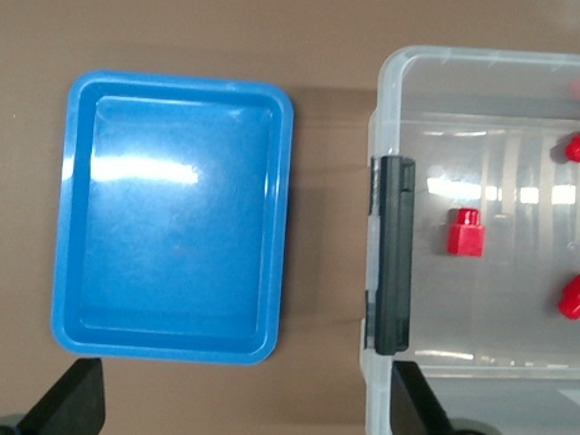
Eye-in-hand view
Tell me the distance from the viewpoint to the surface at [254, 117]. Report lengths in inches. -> I'd estimate 23.5 inches.
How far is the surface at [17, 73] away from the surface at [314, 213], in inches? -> Best guess: 15.8 inches.
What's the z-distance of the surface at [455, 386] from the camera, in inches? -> 23.9 inches from the camera.
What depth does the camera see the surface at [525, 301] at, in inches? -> Depth: 24.6 inches.
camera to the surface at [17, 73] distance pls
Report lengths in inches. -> Roughly 22.7 inches from the viewpoint.
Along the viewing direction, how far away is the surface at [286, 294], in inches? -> I'd estimate 23.9 inches.
